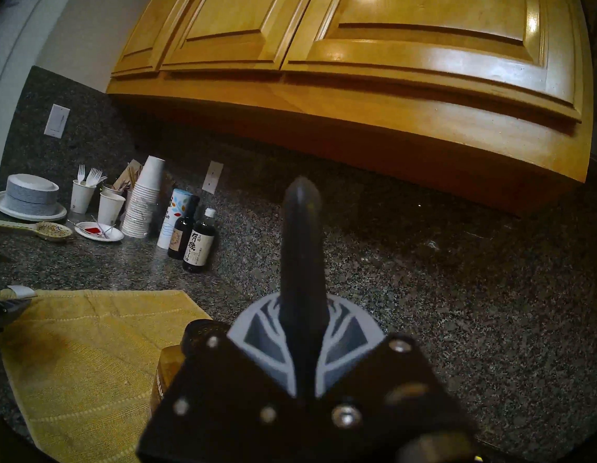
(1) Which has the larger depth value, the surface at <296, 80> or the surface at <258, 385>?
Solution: the surface at <296, 80>
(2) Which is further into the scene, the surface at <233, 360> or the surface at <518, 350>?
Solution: the surface at <518, 350>
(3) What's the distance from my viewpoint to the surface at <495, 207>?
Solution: roughly 44.9 cm
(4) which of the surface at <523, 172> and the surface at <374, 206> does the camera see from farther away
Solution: the surface at <374, 206>
